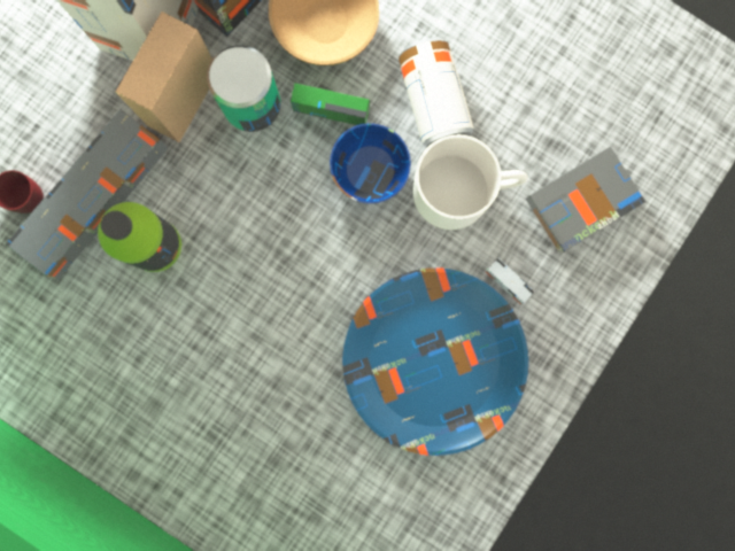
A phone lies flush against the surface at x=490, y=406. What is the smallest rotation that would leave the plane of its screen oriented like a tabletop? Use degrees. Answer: 27 deg.
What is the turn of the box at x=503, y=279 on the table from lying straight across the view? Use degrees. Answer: 43 deg.
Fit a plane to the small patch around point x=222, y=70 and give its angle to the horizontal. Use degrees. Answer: 0 deg.
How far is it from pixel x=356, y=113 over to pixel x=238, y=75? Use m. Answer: 0.152 metres.
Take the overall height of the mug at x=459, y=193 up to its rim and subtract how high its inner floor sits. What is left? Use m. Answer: 0.086 metres.
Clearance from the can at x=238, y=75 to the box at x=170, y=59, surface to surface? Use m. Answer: 0.020 metres.
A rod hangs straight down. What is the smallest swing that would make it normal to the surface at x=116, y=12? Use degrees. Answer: 90 deg.
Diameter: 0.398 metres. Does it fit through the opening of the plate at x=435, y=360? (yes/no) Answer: No.
